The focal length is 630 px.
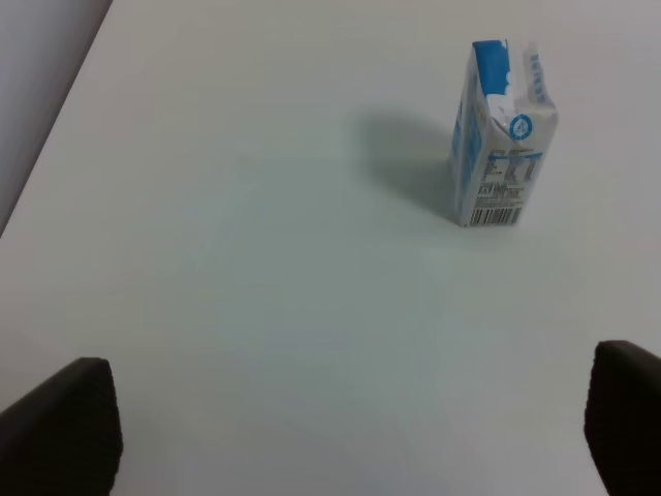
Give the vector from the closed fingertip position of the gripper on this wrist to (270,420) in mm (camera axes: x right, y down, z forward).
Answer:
(-40, 70, 242)

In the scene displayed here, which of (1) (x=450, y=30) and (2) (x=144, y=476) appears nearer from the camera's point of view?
(2) (x=144, y=476)

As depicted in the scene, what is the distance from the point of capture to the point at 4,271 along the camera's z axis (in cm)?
41.6

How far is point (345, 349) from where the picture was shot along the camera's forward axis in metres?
0.385

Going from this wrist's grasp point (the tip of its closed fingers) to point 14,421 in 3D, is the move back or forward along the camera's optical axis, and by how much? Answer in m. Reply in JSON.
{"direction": "back", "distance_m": 0.027}

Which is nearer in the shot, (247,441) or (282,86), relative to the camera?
(247,441)

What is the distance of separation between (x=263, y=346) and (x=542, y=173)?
0.776ft

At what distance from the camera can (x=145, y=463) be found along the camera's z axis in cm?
34.9

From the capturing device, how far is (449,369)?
0.378 meters

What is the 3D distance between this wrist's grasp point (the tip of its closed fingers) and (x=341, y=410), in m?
0.253

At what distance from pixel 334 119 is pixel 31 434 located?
421mm

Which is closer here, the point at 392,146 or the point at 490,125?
the point at 490,125

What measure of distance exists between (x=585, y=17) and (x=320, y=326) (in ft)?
1.213

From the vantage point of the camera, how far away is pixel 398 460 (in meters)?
0.349

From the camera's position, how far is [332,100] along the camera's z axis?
1.640ft

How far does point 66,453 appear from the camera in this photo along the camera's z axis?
0.100 metres

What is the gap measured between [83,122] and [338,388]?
11.40 inches

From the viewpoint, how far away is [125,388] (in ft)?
1.222

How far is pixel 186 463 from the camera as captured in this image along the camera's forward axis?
0.349 meters

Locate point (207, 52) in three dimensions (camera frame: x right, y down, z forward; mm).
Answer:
(-106, -165, 531)

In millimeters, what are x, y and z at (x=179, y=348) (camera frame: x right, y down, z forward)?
(-94, 61, 386)

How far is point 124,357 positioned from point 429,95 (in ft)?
0.984

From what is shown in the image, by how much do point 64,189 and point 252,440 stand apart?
0.758 ft

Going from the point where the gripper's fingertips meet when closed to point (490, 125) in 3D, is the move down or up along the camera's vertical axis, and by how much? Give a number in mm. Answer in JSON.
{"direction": "up", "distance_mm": 97}

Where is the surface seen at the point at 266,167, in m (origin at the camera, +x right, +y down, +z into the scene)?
(-0.049, -0.060, 0.463)
